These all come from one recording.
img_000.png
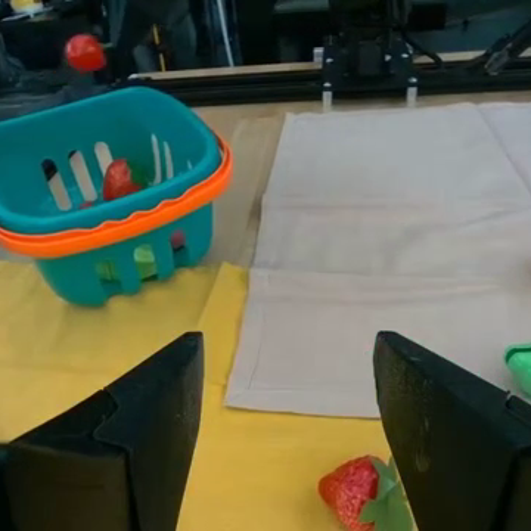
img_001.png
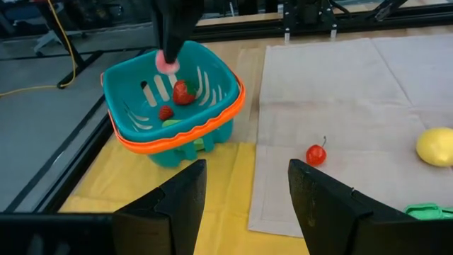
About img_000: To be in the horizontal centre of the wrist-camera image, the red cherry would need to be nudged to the right.
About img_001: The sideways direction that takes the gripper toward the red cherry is right.
